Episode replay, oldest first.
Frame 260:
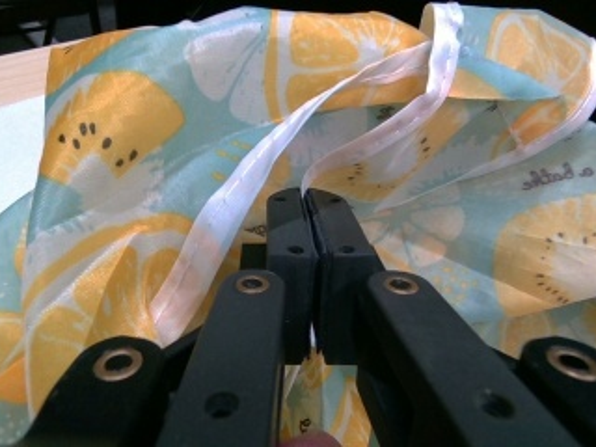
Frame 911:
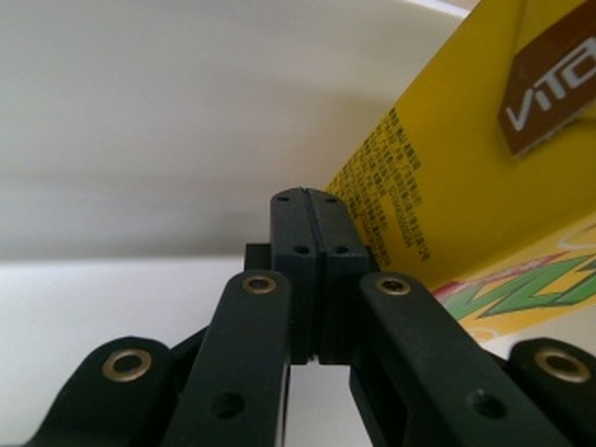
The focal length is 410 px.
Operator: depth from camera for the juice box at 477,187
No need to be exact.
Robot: Somewhere near 7 centimeters.
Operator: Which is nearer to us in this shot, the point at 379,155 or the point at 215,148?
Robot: Looks like the point at 379,155.
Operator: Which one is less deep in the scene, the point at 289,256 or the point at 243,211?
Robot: Going with the point at 289,256.
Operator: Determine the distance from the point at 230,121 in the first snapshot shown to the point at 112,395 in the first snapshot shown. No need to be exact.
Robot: Looks like 9 centimeters.
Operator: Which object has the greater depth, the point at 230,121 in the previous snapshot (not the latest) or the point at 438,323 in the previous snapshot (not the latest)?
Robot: The point at 230,121 in the previous snapshot (not the latest).
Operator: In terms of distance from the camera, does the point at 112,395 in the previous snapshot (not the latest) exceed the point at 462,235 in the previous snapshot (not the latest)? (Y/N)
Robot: N
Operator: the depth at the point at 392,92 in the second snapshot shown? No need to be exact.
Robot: 13 centimeters from the camera.
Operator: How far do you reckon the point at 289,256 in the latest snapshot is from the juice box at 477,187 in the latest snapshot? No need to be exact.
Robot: That's roughly 4 centimeters.
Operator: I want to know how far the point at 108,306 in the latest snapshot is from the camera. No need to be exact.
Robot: I'd estimate 11 centimeters.
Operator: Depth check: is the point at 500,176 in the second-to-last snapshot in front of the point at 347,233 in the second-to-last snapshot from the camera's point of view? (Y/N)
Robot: N
